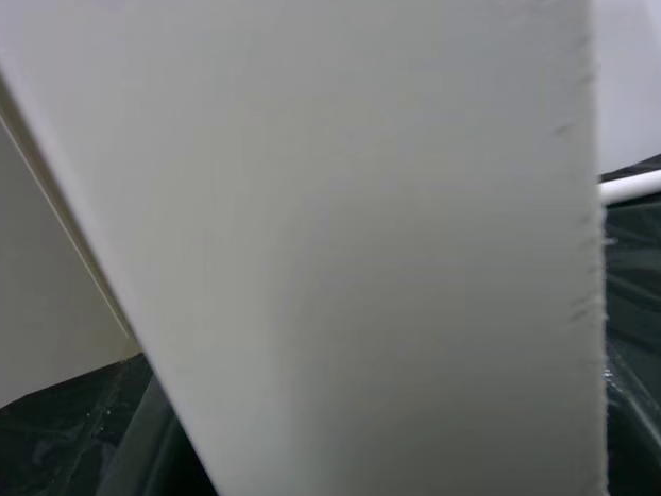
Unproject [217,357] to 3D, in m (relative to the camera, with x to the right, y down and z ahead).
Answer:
(-0.016, 0.015, 0.061)

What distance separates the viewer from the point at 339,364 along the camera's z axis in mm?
62

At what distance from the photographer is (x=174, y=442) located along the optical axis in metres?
0.06

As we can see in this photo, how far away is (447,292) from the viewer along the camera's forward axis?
2.35 inches

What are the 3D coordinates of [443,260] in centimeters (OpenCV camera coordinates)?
(1.5, 0.2, 5.8)

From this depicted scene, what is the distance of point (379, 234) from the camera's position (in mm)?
57

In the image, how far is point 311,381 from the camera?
63mm

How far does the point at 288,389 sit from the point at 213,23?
4.9cm

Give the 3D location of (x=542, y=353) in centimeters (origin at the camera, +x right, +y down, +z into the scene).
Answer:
(3.1, 1.5, 6.3)

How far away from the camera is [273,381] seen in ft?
0.20

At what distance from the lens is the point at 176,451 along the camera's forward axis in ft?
0.20

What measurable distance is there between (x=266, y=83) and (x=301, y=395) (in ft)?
0.14

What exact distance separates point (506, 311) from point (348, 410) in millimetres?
27

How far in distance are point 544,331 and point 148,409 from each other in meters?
0.06

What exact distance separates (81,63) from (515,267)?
0.06m

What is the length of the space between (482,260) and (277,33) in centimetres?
3.9

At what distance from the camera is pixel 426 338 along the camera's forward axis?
0.202ft

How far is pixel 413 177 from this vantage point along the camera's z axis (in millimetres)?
55
